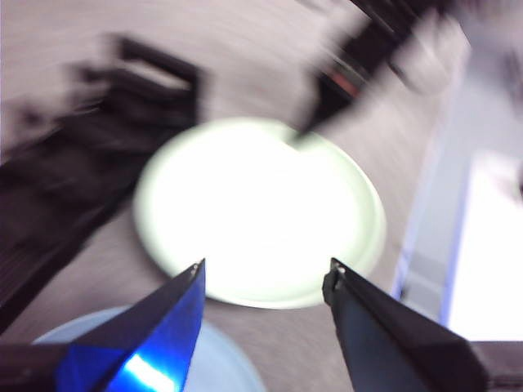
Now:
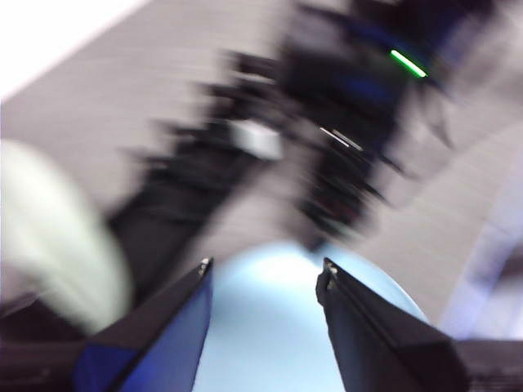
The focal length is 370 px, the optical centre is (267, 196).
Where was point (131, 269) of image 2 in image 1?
out of view
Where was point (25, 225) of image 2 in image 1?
out of view
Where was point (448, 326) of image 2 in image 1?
hidden
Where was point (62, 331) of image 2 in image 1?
out of view
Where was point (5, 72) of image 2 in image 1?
out of view
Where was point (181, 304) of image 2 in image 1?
on the gripper
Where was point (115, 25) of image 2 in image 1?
out of view
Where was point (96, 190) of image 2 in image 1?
out of view
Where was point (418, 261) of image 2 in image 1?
hidden
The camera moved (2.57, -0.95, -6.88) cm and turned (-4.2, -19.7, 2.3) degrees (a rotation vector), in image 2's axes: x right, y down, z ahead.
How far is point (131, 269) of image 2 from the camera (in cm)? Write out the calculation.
Match in image 1: out of view, so can't triangulate
Depth by eye ≈ 40.7 cm
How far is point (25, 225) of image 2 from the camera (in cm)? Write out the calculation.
Match in image 1: out of view, so can't triangulate
Depth by eye ≈ 37.1 cm
